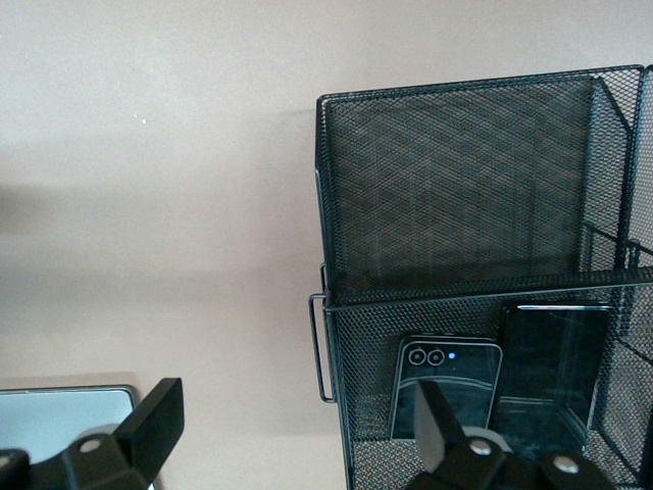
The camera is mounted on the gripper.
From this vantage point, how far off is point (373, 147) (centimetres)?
It's about 37.0 cm away.

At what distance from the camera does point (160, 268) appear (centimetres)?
It's about 41.9 cm away.

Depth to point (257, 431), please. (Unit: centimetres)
Its depth is about 47.1 cm.

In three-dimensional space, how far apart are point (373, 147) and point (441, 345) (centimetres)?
Roughly 19.1 cm in a straight line.

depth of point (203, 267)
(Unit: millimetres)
Roughly 416 mm from the viewpoint.

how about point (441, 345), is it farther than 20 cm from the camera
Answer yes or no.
Yes

